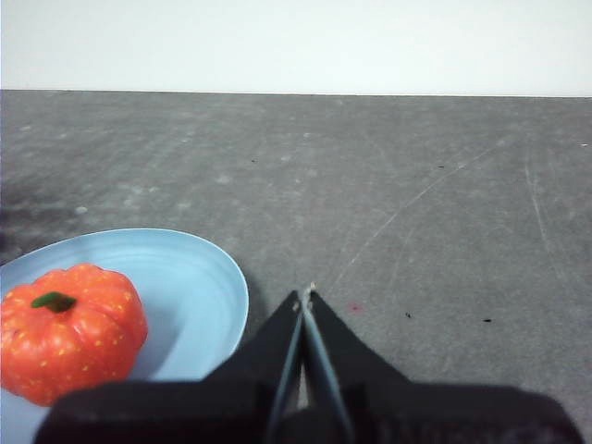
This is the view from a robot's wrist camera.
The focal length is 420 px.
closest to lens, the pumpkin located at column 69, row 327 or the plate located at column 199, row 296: The pumpkin
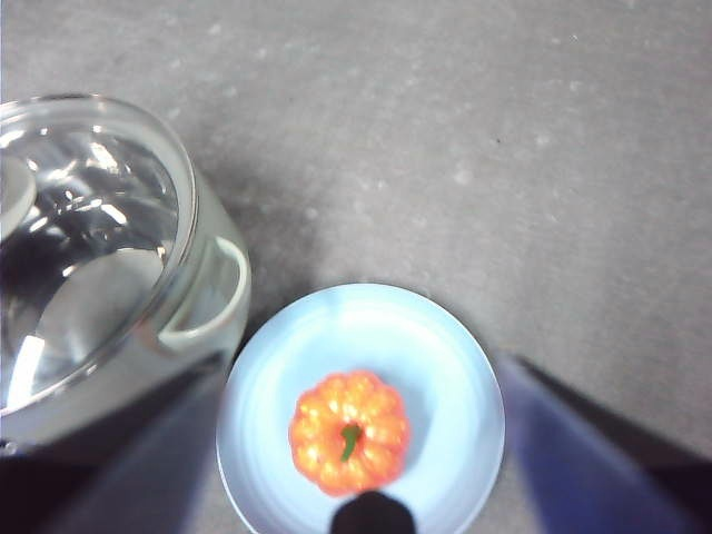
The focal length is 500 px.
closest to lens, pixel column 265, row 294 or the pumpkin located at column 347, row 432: The pumpkin located at column 347, row 432
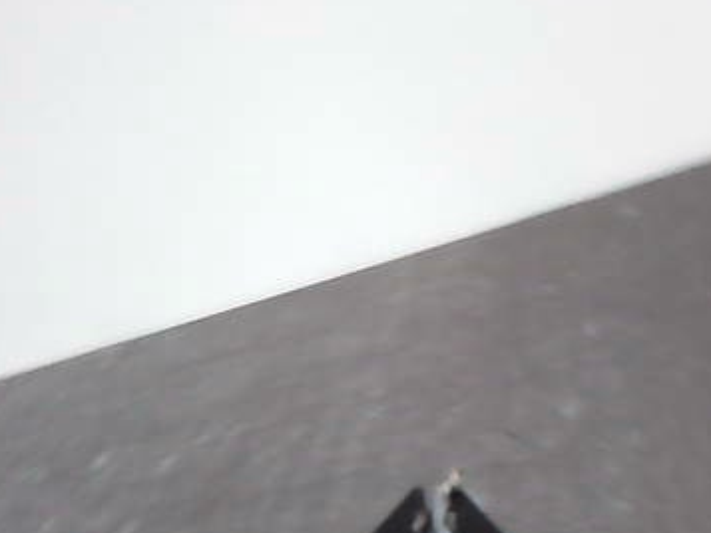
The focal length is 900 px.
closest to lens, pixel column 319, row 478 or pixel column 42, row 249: Pixel column 319, row 478
